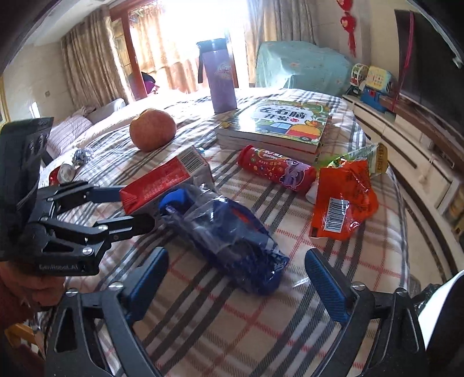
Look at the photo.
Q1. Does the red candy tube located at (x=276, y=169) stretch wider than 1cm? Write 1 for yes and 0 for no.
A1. 1

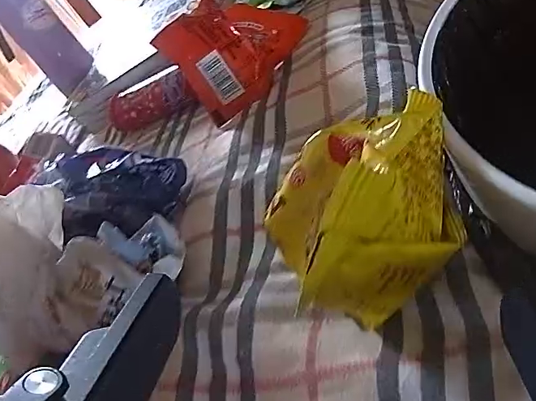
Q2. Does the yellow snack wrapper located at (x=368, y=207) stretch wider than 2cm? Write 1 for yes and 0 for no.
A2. 1

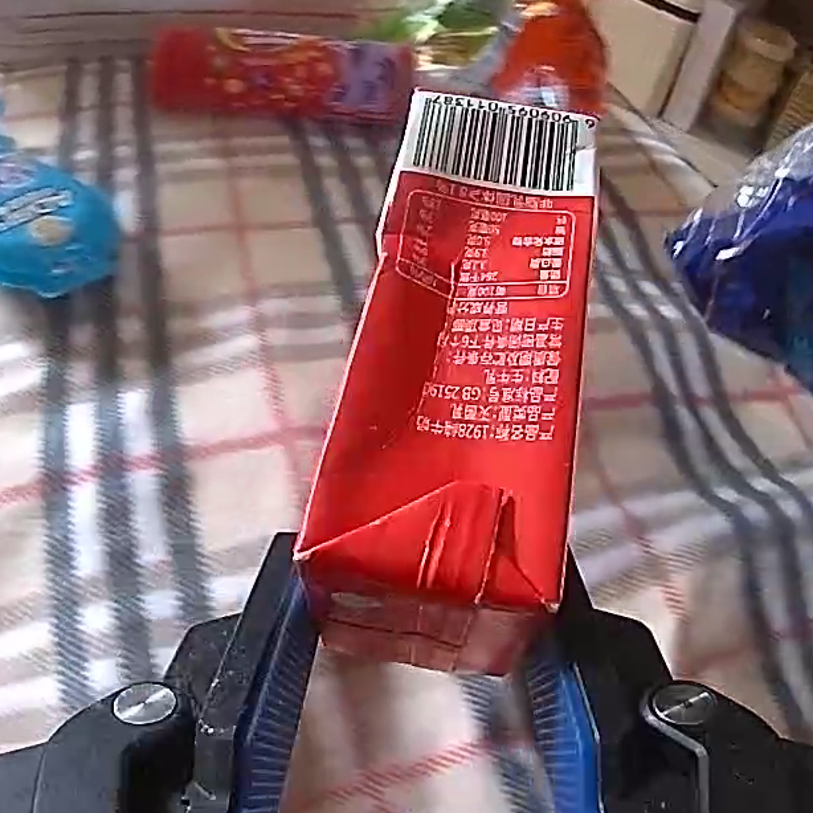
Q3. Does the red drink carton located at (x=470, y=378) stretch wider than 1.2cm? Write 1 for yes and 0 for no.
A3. 1

